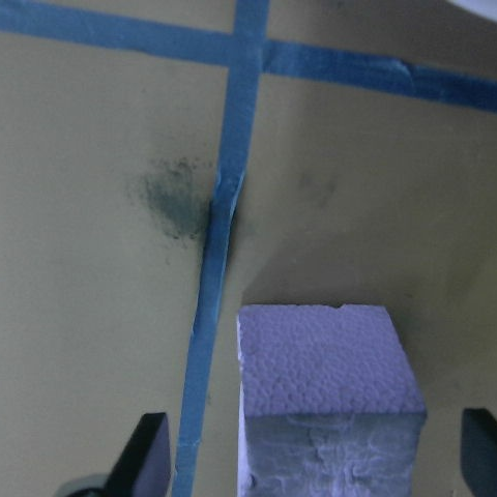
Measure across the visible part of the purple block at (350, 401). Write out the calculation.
Actual size ≈ 5.6 cm
Opposite edges: (240, 401), (422, 401)
Apparent size = 422 - 240 = 182 px
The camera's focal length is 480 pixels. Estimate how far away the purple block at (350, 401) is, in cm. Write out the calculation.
Depth = focal length · actual size / apparent size = 480 · 5.6 / 182 = 14.8 cm
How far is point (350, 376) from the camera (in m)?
0.15
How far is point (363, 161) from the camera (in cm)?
16.7
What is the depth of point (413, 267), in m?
0.19
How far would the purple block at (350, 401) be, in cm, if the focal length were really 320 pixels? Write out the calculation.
Depth = focal length · actual size / apparent size = 320 · 5.6 / 182 = 9.8 cm
